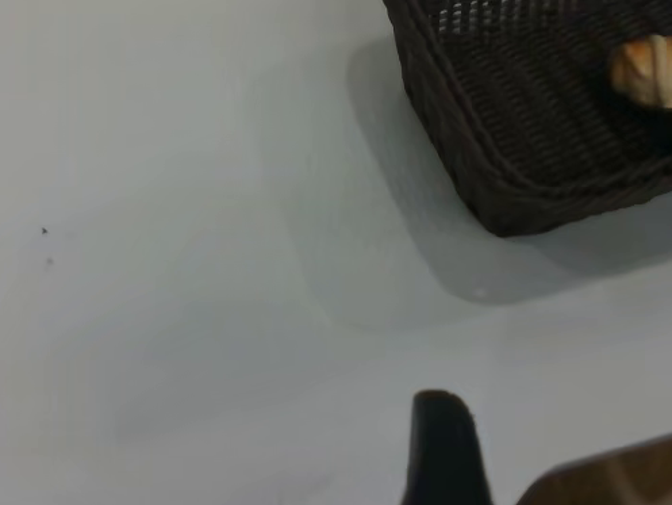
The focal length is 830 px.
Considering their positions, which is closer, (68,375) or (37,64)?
(68,375)

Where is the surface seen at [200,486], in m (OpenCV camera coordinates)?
(-0.068, 0.117, 0.412)

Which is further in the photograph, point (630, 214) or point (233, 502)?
point (630, 214)

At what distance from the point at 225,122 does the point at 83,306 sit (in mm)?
145

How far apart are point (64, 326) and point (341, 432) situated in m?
0.16

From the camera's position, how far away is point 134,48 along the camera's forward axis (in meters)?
0.54

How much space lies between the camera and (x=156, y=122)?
1.686ft

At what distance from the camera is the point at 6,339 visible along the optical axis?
44.6cm

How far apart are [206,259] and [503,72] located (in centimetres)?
21.6

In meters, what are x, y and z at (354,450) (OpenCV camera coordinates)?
(0.010, 0.101, 0.422)

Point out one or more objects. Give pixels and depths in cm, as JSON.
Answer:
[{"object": "basket", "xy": [502, 129], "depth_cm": 49.8}]

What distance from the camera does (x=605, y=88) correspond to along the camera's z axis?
511 mm

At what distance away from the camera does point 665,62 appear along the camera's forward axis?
0.46 metres

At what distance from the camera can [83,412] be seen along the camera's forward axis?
42.8cm

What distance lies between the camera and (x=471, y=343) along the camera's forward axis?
45.1 cm

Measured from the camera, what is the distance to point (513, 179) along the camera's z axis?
1.267 feet

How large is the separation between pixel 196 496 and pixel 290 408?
0.06m

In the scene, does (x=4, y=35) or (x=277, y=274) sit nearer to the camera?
(x=277, y=274)
